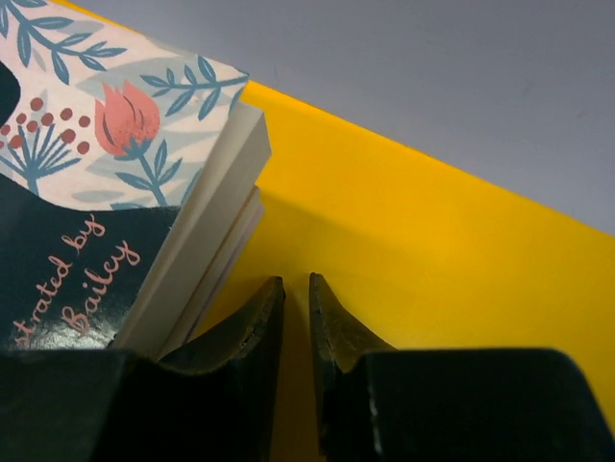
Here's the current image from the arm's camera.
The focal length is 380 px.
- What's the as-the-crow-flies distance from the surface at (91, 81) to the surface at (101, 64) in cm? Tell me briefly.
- About 0.5 centimeters.
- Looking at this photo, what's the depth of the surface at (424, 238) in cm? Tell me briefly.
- Looks like 15.2 centimeters.
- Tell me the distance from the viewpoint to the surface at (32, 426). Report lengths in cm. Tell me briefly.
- 3.1 centimeters.
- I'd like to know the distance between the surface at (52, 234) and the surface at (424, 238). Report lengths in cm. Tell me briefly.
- Around 12.4 centimeters, point to point.
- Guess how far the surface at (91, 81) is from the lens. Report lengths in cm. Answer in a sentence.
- Its depth is about 8.8 centimeters.
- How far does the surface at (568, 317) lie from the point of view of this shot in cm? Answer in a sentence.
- It's 14.6 centimeters away.
